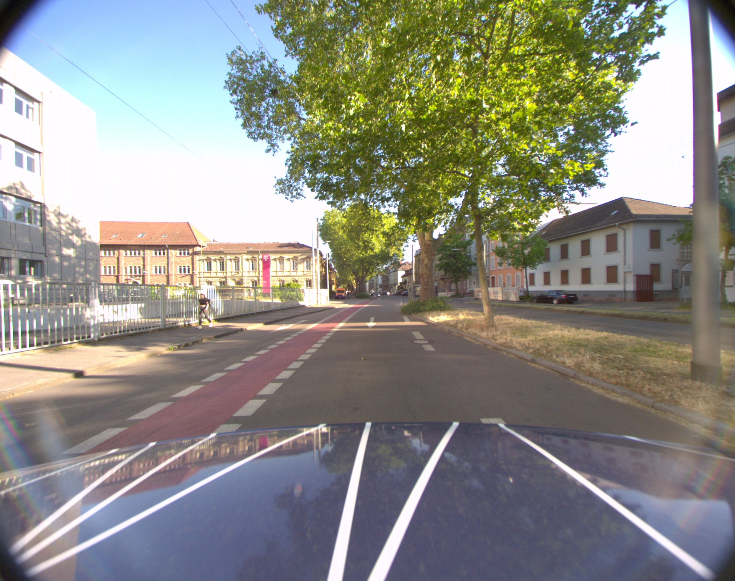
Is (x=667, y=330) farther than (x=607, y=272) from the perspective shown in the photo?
No

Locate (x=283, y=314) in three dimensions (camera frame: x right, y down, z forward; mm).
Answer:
(-6612, 1591, 19914)

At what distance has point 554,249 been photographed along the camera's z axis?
3383cm

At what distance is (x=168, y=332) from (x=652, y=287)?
1510 inches

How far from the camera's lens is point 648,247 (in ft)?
81.5

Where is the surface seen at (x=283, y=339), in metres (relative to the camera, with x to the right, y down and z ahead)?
(-3.22, 1.73, 9.79)

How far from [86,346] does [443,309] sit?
15.4 metres

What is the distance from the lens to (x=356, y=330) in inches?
446

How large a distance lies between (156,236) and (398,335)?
62.9 m

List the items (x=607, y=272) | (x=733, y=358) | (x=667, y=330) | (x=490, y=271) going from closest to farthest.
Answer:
(x=733, y=358) < (x=667, y=330) < (x=607, y=272) < (x=490, y=271)

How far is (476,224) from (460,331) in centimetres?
370

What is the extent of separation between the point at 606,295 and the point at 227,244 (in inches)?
2503

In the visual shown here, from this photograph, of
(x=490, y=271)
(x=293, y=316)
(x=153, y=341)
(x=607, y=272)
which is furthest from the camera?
(x=490, y=271)

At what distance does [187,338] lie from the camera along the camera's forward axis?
999cm

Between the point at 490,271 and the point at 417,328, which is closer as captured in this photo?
the point at 417,328

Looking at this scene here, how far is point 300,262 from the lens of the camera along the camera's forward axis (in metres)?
53.6

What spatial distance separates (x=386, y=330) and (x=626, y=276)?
28.8 m

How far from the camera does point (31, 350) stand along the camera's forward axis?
7.16 m

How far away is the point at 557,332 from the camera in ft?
26.2

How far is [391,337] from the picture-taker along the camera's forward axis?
362 inches

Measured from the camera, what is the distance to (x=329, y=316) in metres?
18.7

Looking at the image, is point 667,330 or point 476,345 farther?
point 667,330

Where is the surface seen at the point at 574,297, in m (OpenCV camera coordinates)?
(20.50, 0.41, 25.67)
